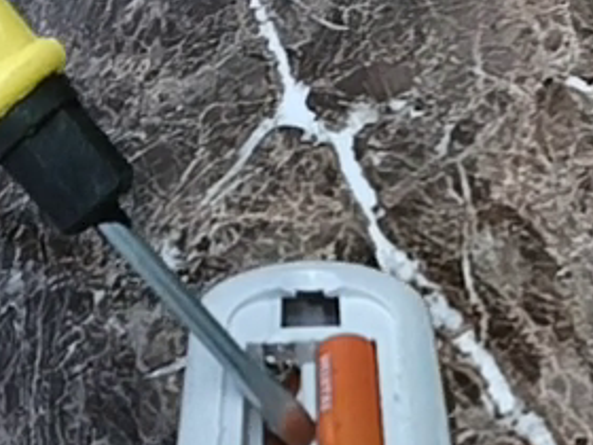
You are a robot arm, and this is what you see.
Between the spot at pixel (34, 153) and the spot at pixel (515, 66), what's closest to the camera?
It's the spot at pixel (34, 153).
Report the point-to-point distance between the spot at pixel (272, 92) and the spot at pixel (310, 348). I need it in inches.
That's roughly 6 in.
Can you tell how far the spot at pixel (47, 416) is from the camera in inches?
About 9 in.
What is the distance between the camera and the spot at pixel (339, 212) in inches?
8 in.
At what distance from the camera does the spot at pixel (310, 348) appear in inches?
It's 5 in away.
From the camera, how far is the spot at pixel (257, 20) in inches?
It's roughly 11 in from the lens.
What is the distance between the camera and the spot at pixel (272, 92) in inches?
It's about 10 in away.
